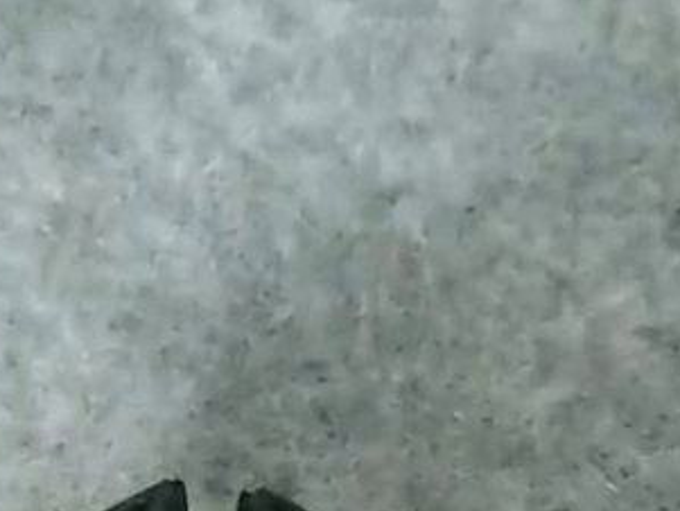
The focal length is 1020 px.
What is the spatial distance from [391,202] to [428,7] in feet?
0.074

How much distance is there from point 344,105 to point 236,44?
0.014 m

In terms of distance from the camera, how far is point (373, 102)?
0.123 metres

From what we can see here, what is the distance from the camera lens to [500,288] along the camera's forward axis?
129 mm

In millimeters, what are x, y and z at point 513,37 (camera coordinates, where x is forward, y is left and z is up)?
(124, -20, 25)

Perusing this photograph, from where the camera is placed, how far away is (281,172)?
123mm

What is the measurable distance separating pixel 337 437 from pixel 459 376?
17 mm

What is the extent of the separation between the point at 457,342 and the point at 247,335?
0.027 metres

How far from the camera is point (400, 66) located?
12.3 centimetres

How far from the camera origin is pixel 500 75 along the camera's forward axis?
12.4 centimetres

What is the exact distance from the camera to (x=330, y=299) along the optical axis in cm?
12.6

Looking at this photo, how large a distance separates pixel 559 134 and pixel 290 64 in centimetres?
3.3

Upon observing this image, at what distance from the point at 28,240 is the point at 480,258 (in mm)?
55

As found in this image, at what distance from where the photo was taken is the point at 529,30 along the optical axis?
12.4 cm

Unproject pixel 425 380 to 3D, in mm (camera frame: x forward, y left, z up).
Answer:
(130, -11, -16)

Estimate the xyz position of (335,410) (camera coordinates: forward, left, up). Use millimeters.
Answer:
(129, 1, -20)

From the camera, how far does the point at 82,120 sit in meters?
0.120

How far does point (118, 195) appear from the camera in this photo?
122mm
